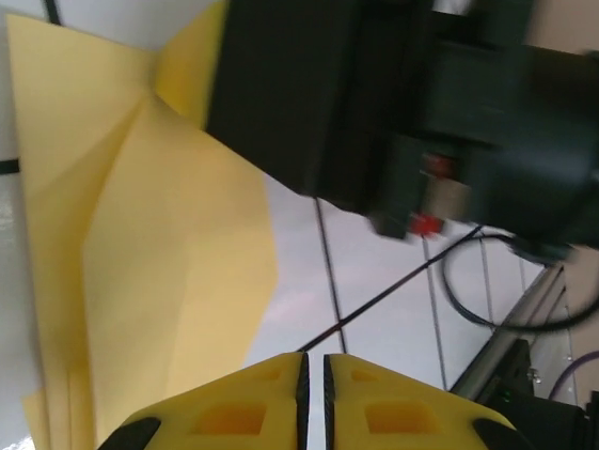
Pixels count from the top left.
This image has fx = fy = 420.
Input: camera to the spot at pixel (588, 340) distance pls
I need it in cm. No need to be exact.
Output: 58 cm.
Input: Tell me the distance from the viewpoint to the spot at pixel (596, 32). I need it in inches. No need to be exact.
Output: 19 in.
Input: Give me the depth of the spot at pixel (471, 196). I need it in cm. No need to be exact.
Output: 9 cm.
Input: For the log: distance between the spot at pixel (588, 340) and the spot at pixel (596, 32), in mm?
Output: 404 mm.
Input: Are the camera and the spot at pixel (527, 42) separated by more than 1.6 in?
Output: Yep.
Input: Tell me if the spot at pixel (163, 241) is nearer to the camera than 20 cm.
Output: Yep.
